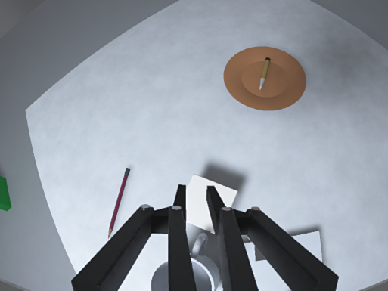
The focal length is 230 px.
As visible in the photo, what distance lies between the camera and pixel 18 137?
1605mm

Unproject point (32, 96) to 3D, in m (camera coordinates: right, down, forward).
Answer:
(-1.534, -0.448, 1.782)

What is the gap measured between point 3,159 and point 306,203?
2.207 meters

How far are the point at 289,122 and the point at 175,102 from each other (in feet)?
0.786

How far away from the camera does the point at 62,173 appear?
0.475 m

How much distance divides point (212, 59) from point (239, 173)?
0.932 ft

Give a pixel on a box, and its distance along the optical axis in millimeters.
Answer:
(199, 202), 349 millimeters

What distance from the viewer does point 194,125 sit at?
0.460 metres

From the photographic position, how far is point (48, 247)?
1.167 m

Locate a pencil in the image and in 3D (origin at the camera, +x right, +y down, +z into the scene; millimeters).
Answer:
(118,201), at (-143, 108, 415)

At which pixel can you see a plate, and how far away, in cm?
(276, 84), 45.9 cm

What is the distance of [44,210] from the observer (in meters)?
1.276

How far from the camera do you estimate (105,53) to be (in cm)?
61.7

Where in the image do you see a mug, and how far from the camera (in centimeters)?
(200, 278), 34.0 centimeters

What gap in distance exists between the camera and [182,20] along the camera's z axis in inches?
24.03

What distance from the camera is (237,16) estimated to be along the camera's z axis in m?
0.577

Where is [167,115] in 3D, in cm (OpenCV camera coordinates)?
(-5.6, -6.4, 48.2)

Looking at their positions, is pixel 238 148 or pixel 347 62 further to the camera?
pixel 347 62

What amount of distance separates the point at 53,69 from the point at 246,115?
214.6 cm

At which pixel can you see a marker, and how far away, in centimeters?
(265, 71), 46.2 centimeters

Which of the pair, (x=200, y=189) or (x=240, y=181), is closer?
(x=200, y=189)
